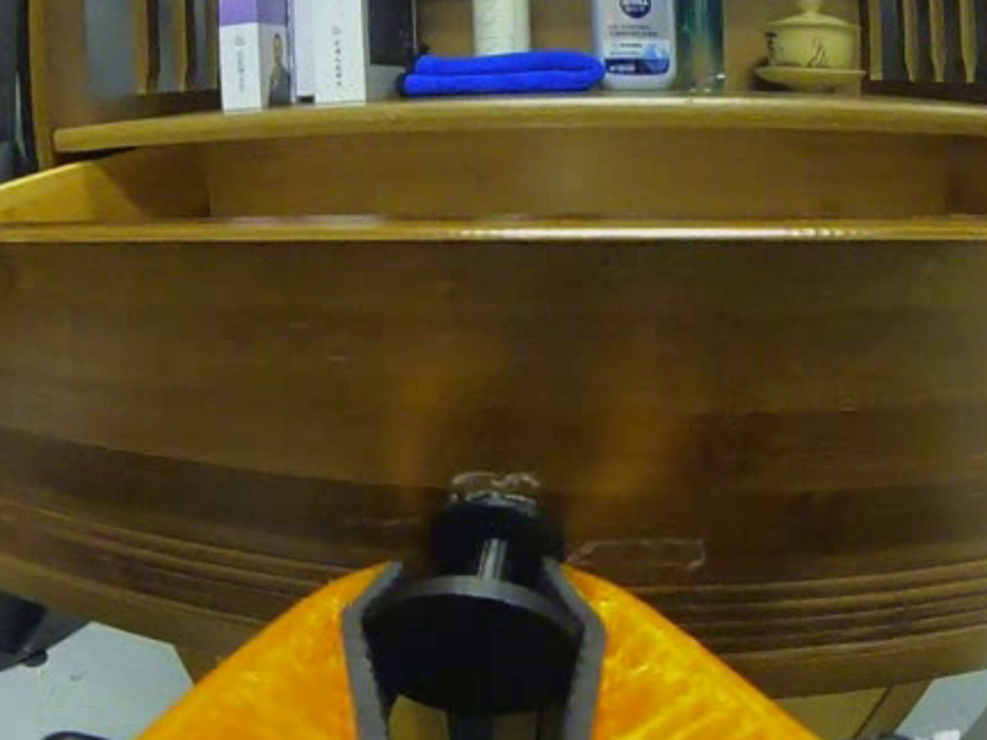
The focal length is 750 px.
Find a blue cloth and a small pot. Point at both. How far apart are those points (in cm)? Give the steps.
Blue cloth: at (538, 69), depth: about 48.6 cm
Small pot: at (812, 39), depth: about 50.1 cm
Difference in the image plane: about 21.5 cm
Depth difference = 50.1 - 48.6 = 1.5 cm
Straight-line distance = sqrt(difference in the image plane^2 + depth difference^2) = sqrt(21.5^2 + 1.5^2) = 21.6 cm
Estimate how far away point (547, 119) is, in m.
0.323
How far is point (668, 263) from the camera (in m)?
0.121
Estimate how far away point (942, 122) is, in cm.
28.8
